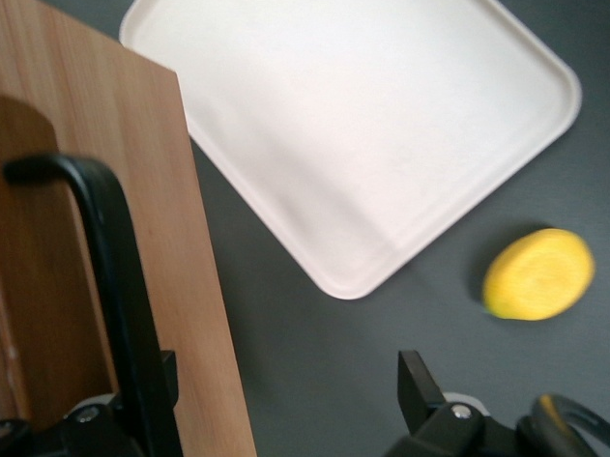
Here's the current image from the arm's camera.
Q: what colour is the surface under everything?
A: dark grey
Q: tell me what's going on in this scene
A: a pale tray with rounded corners lies on a dark grey surface, with a yellow lemon-like object to its right. on the left there's a wooden object with a curved black part in front of it. more black gripper parts show along the bottom edge.
Q: Need the closer of the point at [242, 38] and the point at [17, 196] to the camera.
A: I'd say the point at [17, 196].
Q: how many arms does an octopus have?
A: eight arms
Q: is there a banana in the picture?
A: no, there's no banana in view.
